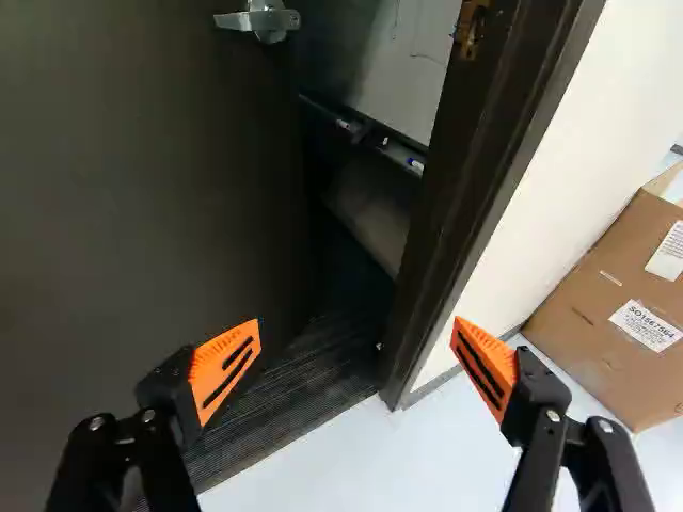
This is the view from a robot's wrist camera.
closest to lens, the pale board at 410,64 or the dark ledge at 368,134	the pale board
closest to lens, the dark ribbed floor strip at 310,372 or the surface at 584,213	the surface at 584,213
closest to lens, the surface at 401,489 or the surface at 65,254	the surface at 65,254
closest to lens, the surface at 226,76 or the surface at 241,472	the surface at 226,76
